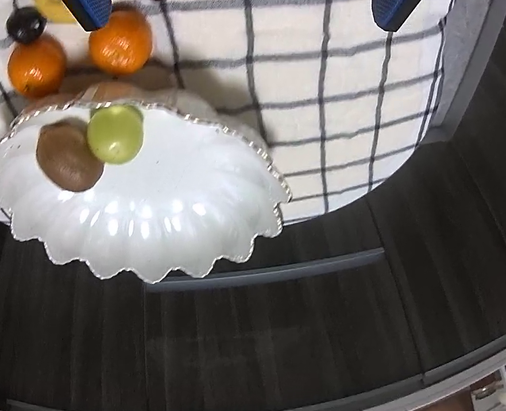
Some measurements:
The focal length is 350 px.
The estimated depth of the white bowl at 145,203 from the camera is 40.0 centimeters.
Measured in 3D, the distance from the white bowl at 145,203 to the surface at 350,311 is 57.5 centimeters.
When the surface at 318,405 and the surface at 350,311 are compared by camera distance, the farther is the surface at 350,311.
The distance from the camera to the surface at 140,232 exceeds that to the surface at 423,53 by 14.6 centimeters.
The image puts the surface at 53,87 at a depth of 22.4 centimeters.
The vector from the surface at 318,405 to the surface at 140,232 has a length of 53.9 centimeters.
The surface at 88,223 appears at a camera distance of 39.1 centimeters.
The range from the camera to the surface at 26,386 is 63.7 centimeters.
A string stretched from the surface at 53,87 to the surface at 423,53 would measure 32.0 centimeters.
